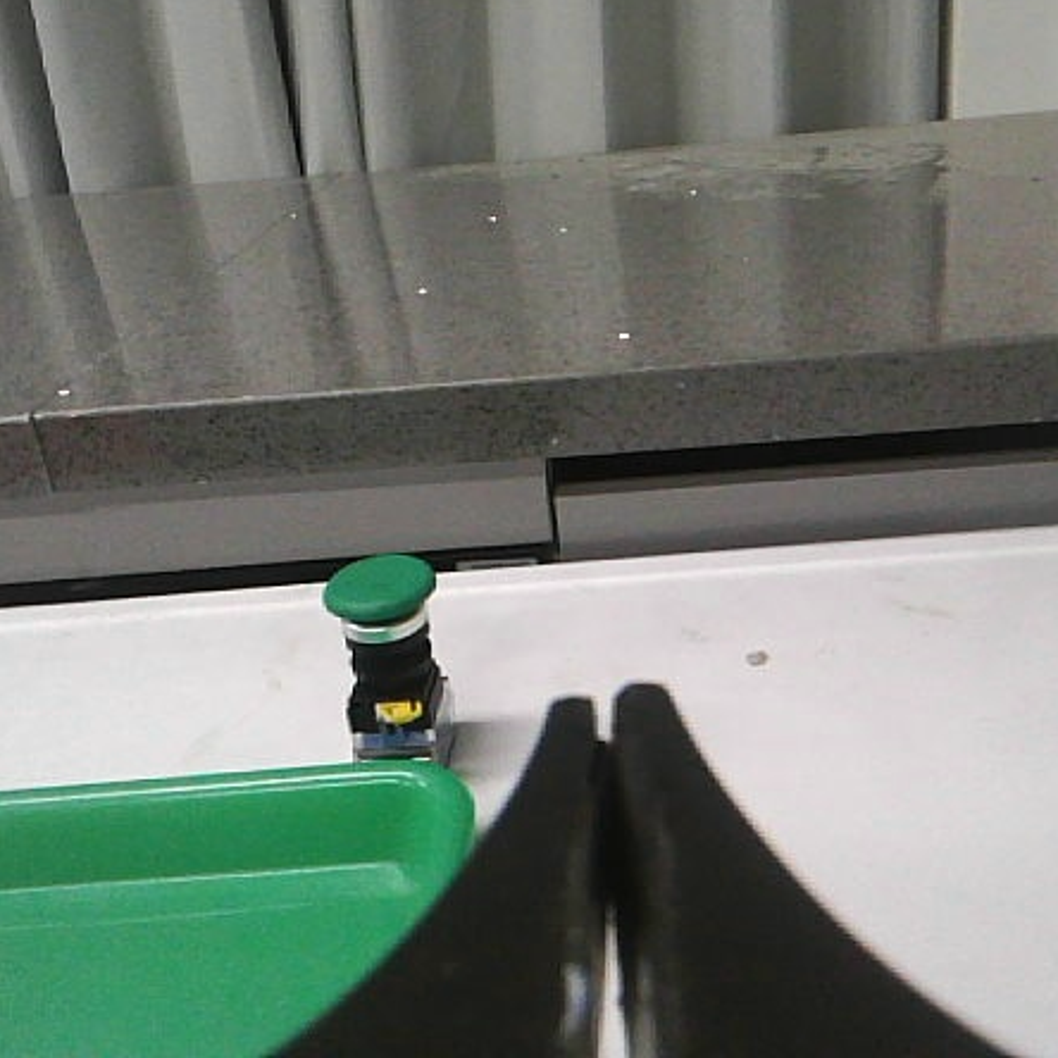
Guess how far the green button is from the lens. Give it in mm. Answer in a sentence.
The range from the camera to the green button is 395 mm.
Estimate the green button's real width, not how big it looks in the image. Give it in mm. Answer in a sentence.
Edge to edge, the green button spans 36 mm.
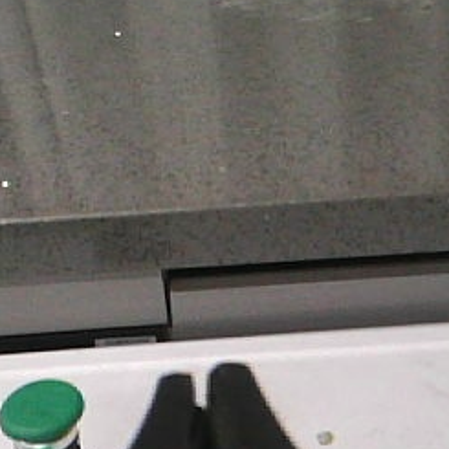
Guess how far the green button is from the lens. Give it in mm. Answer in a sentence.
The range from the camera to the green button is 401 mm.
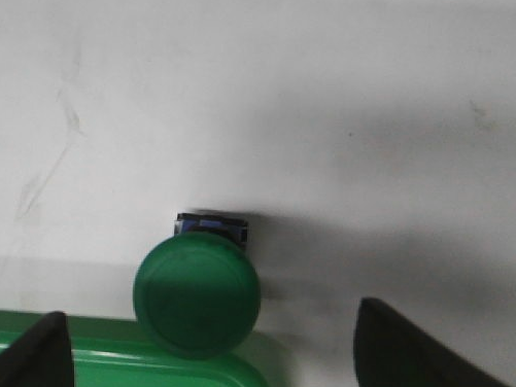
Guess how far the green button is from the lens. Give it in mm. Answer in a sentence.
The range from the camera to the green button is 150 mm.
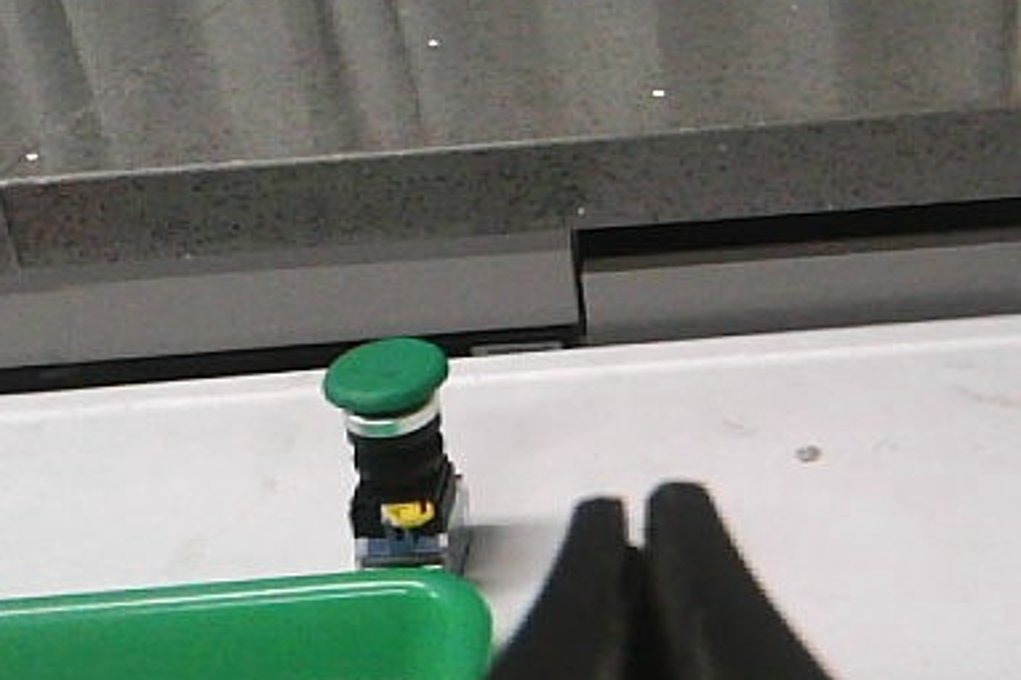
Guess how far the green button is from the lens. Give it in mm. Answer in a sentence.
The range from the camera to the green button is 395 mm.
